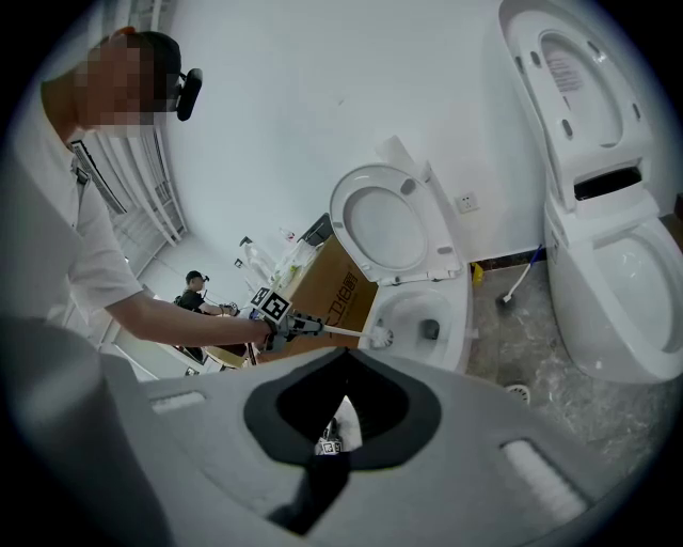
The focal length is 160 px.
What's the straight distance from the point at (375, 220) over to the point at (304, 198) (cm)? -> 59
What's the straight distance from the point at (252, 198) over to the point at (286, 223) (cm)? -> 34
What's the straight distance from the point at (411, 185) over to the point at (428, 261) (cm)? -> 24
